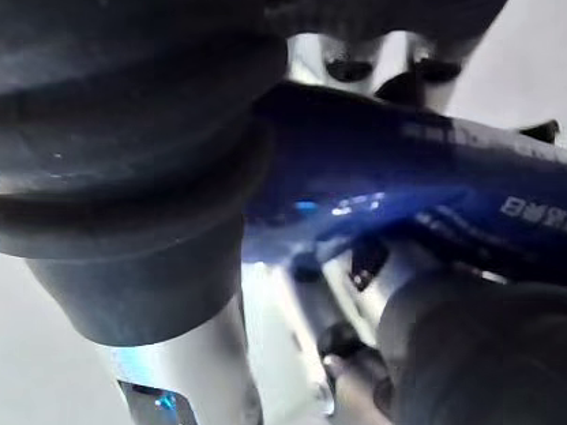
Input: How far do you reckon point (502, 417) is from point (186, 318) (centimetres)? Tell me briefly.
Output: I get 6.3 cm.
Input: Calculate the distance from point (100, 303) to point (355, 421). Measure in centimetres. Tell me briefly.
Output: Best guess: 9.1 cm.
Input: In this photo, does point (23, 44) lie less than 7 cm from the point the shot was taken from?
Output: yes
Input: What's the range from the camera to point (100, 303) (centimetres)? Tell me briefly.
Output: Approximately 7.2 cm.
